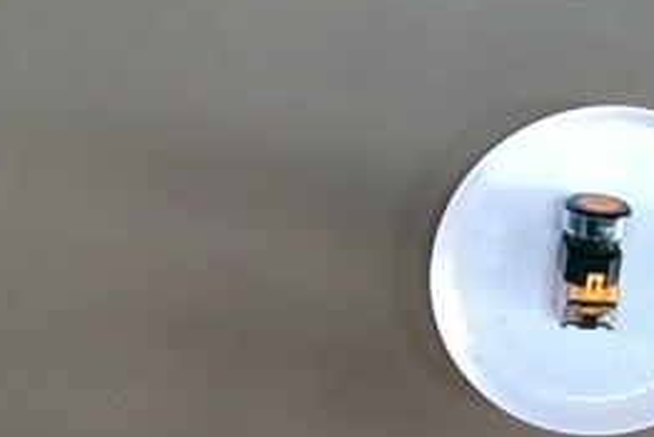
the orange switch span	2.9 in
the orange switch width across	1.2 in
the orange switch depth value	19.8 in
